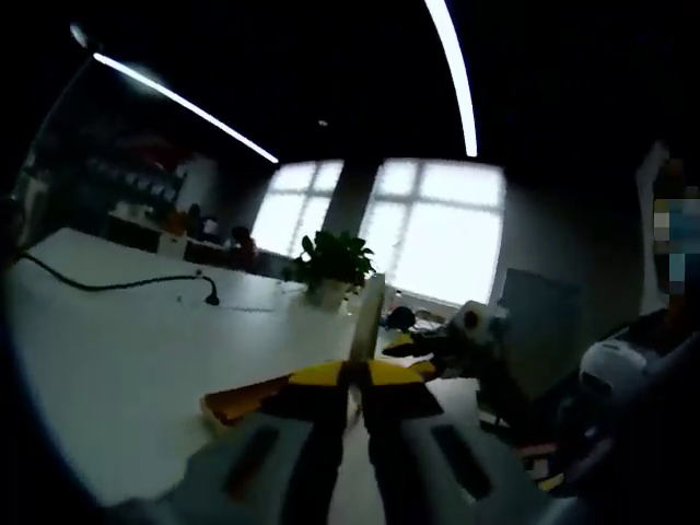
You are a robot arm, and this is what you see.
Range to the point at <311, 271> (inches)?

Somewhere near 41.4 inches.

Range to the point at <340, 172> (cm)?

It's roughly 319.6 centimeters from the lens.

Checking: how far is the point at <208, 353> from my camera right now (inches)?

Depth: 9.9 inches.

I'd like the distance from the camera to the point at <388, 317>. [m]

It's roughly 0.915 meters from the lens.

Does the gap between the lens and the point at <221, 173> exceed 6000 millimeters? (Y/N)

N

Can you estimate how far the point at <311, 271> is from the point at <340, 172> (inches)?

Straight line: 99.2 inches.

